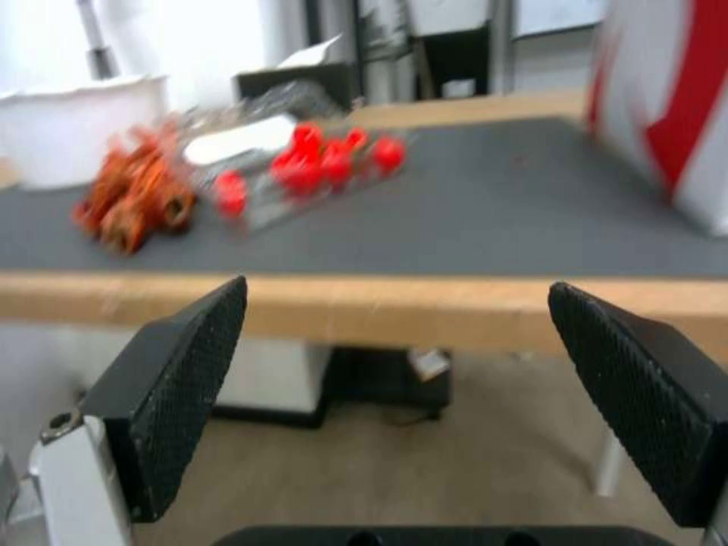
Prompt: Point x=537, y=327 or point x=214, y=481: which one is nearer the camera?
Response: point x=537, y=327

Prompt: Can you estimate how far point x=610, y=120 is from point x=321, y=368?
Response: 103.1 cm

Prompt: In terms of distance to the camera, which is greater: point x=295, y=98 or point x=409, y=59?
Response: point x=409, y=59

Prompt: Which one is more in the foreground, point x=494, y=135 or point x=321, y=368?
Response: point x=494, y=135

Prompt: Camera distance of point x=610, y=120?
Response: 35.4 cm

